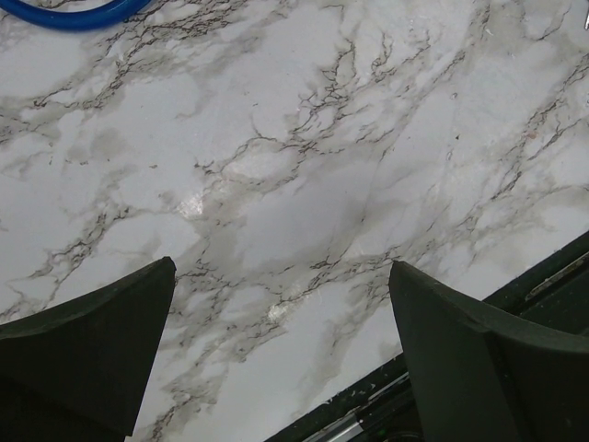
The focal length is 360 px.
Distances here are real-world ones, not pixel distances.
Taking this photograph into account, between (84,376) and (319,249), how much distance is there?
21.1cm

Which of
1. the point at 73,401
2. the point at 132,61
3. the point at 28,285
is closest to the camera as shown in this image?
the point at 73,401

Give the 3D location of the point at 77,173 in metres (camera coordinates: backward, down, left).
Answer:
(-0.278, -0.040, 0.170)

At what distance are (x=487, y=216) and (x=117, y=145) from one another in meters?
0.293

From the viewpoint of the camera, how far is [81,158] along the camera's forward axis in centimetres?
27.6

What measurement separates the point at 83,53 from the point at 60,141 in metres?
0.068

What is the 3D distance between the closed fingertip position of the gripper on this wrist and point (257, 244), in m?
0.139

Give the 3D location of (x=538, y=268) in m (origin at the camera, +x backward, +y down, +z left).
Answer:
(-0.291, 0.035, -0.197)

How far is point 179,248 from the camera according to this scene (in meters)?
0.286

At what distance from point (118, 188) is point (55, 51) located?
109 millimetres

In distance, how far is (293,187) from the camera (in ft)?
0.917

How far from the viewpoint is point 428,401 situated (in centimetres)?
10.9

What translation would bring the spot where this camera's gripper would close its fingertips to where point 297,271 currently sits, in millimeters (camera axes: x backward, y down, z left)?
(-140, 18, -7)

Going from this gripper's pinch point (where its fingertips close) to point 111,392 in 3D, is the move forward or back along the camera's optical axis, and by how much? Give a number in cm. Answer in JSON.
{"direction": "back", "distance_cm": 4.8}

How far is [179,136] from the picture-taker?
0.274 m

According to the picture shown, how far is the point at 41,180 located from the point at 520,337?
32.5 centimetres

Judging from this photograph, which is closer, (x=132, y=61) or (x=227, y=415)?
(x=132, y=61)

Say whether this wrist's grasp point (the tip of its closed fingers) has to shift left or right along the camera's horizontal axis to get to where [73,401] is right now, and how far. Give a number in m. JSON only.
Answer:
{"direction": "left", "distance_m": 0.047}

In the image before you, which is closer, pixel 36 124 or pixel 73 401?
pixel 73 401

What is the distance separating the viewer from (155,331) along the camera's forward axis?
0.131 m

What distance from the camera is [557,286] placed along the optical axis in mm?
294

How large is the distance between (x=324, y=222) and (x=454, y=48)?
161 mm

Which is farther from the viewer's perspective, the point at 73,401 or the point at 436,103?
the point at 436,103

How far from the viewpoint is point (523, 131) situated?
0.896ft

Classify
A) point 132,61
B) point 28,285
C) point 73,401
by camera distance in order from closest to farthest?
point 73,401 → point 132,61 → point 28,285

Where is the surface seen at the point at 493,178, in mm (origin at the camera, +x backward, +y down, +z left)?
(-278, -37, -153)

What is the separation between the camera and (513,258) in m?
0.288
